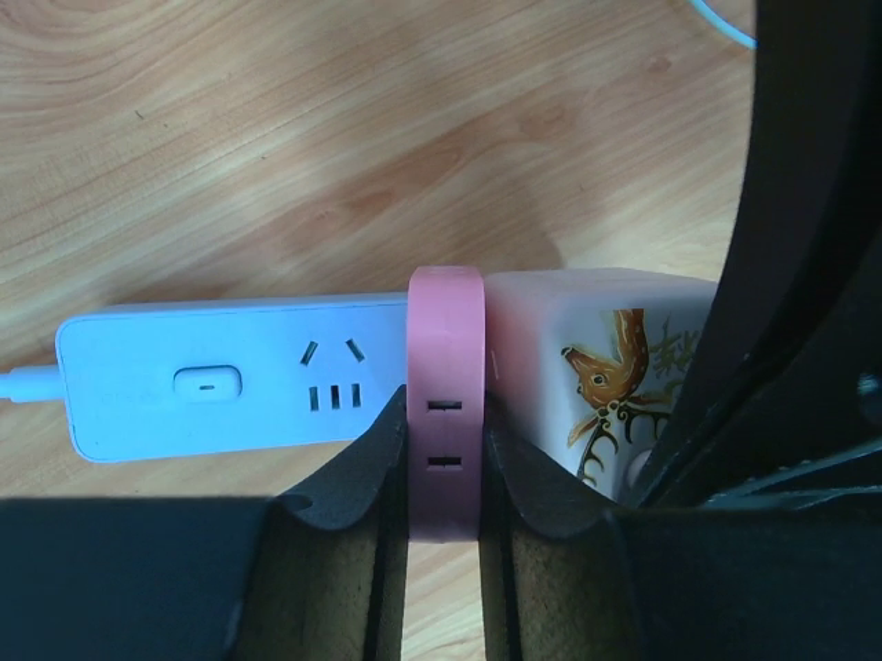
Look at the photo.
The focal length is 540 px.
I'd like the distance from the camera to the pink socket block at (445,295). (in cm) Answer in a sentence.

The depth of the pink socket block at (445,295) is 11.4 cm.

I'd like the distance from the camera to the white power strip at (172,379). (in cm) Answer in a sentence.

The depth of the white power strip at (172,379) is 15.1 cm.

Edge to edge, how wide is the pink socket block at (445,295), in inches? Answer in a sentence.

The real width of the pink socket block at (445,295) is roughly 0.6 in.

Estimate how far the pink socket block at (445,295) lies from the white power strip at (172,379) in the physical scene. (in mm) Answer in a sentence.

The distance separating the white power strip at (172,379) and the pink socket block at (445,295) is roughly 89 mm.

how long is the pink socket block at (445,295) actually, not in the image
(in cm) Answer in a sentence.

Taking its longest dimension, the pink socket block at (445,295) measures about 6.1 cm.

